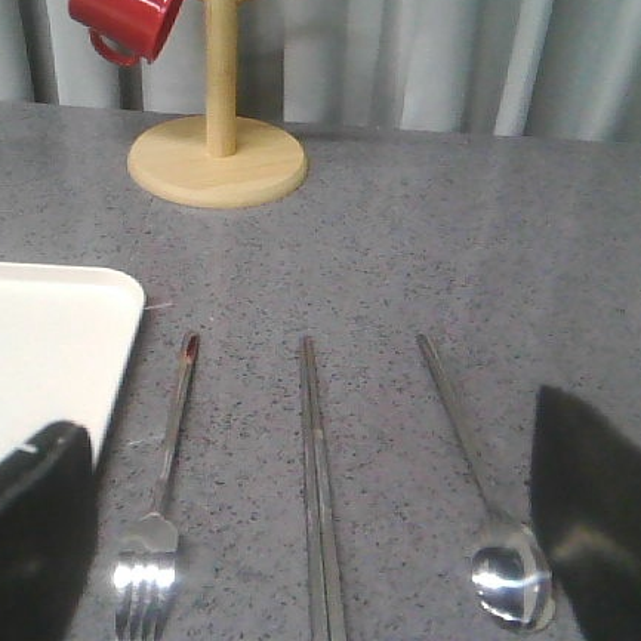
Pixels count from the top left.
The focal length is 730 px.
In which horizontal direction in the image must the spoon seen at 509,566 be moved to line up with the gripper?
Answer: left
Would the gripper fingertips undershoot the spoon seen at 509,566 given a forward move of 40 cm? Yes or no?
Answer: no
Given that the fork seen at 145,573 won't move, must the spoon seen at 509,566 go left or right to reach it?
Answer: left
